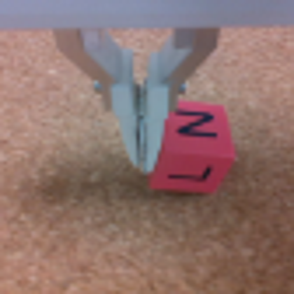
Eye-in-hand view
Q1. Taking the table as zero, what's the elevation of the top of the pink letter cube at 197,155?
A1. 4.1 centimeters

